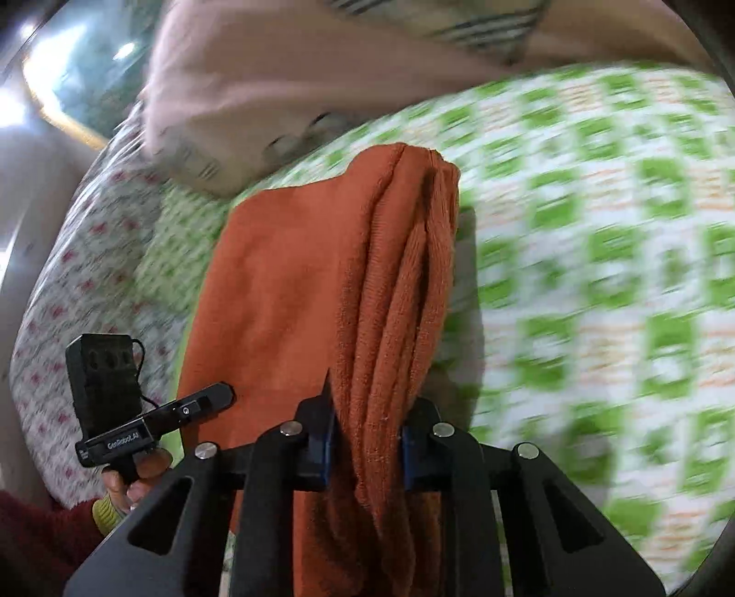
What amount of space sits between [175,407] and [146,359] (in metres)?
0.615

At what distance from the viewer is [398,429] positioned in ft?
0.270

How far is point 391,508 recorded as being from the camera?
0.079 metres

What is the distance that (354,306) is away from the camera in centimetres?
9.3

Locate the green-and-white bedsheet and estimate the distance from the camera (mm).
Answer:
(597, 257), 113 mm

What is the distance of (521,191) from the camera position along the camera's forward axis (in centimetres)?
15.1

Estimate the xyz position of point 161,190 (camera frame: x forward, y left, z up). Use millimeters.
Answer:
(566, 541, 308)

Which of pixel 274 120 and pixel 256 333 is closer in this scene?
pixel 256 333

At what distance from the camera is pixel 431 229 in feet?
0.327

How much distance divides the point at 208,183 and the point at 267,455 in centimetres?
66.8

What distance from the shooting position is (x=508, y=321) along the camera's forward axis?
15.2 centimetres

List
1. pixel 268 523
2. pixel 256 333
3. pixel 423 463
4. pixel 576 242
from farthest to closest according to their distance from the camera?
1. pixel 256 333
2. pixel 576 242
3. pixel 423 463
4. pixel 268 523

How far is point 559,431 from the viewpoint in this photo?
11.1 cm

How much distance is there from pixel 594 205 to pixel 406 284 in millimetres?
130

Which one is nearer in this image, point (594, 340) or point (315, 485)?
point (315, 485)

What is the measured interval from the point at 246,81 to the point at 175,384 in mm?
655

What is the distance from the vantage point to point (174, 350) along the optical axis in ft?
2.109

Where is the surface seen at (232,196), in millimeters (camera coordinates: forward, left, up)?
(580, 313, 257)
